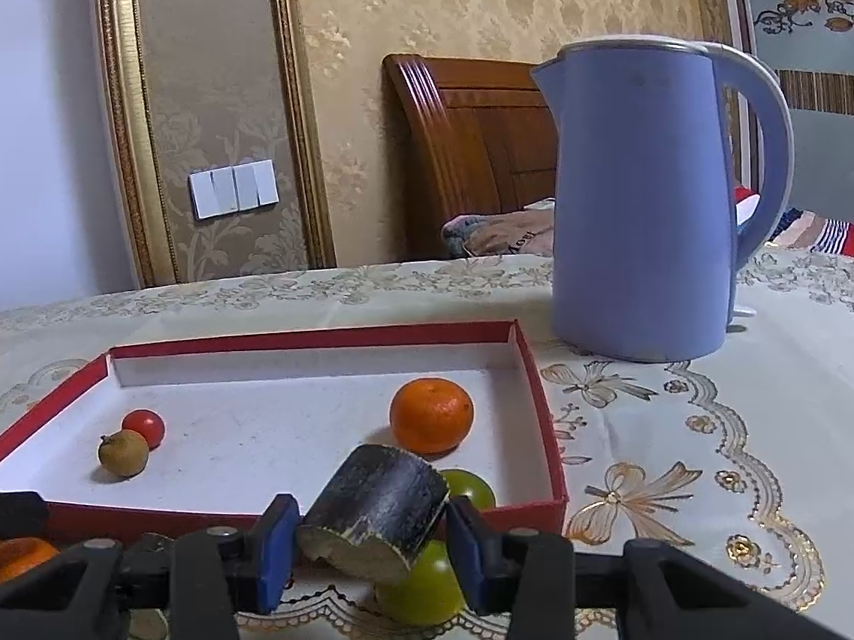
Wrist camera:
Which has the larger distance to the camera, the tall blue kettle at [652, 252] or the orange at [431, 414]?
the tall blue kettle

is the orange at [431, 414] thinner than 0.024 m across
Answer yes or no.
no

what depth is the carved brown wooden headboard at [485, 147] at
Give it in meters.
1.295 m

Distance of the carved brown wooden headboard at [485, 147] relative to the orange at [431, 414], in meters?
1.187 m

